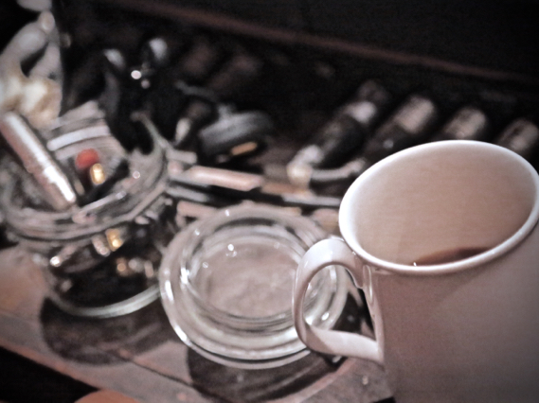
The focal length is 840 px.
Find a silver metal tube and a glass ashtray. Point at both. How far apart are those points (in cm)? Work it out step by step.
Silver metal tube: at (37, 161), depth ≈ 46.3 cm
Glass ashtray: at (246, 286), depth ≈ 46.5 cm
Difference in the image plane ≈ 13.5 cm
Depth difference = 46.5 - 46.3 = 0.2 cm
Distance = sqrt(difference in the image plane^2 + depth difference^2) = sqrt(13.5^2 + 0.2^2) = 13.5 cm
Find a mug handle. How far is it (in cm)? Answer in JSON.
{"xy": [320, 335], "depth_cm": 37.0}
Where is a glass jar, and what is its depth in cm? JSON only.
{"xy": [95, 230], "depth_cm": 46.3}
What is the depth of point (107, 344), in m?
0.45
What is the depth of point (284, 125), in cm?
58.0
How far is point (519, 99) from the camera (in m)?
0.51
